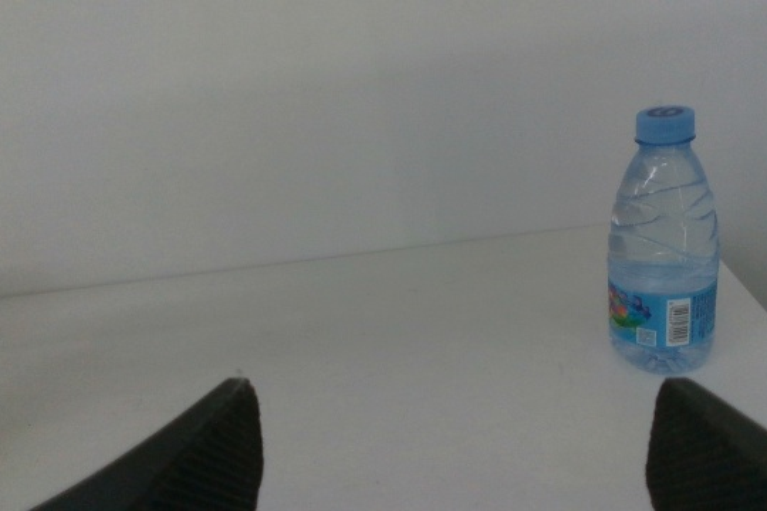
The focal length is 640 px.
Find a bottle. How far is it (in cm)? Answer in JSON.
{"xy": [664, 236], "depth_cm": 37.6}
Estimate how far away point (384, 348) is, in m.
0.487
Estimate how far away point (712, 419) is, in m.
0.097
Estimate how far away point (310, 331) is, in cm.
52.6
